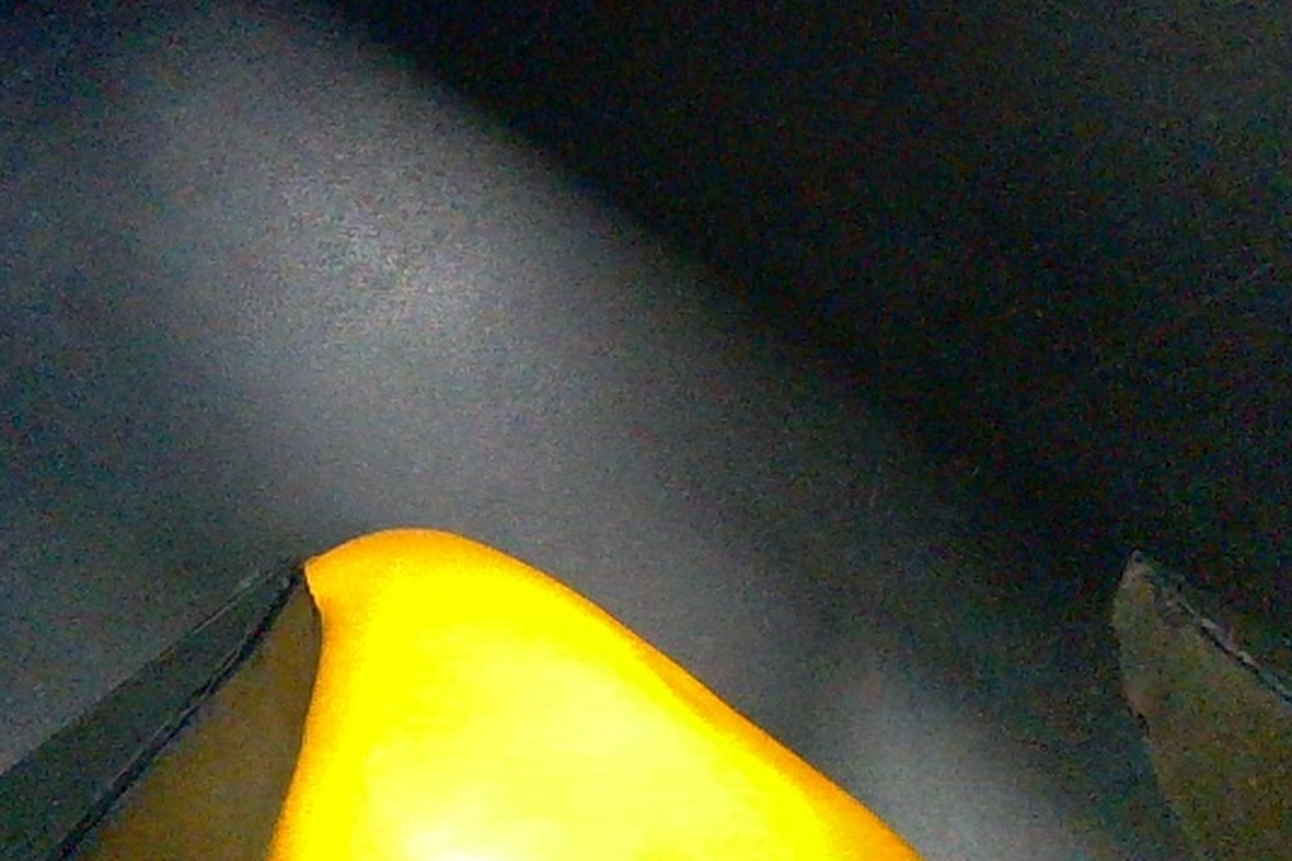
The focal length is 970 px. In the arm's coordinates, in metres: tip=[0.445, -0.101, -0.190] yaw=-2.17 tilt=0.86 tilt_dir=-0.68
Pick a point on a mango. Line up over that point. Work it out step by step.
Mango: pixel (548, 777)
Going straight down, the gripper lands at: (650, 623)
Error right in the picture ≈ -0.015 m
Error up in the picture ≈ -0.017 m
Picture right, in the arm's axes = (cos(yaw), sin(yaw)) = (cos(-2.17), sin(-2.17)) = (-0.564, -0.826)
Picture up, in the arm's axes = (-sin(yaw), cos(yaw)) = (0.826, -0.564)
Move = error right × picture right + error up × picture up = -0.015 × (-0.564, -0.826) + (-0.017) × (0.826, -0.564) = (-0.006, 0.022) m
Target = tip + move = (0.445, -0.101) + (-0.006, 0.022) = (0.439, -0.079) m
Distance to move = √((-0.006)² + 0.022²) = 0.023 m
Lined up to begin with (within 0.02 m)? 0.023 ≥ 0.02, so no
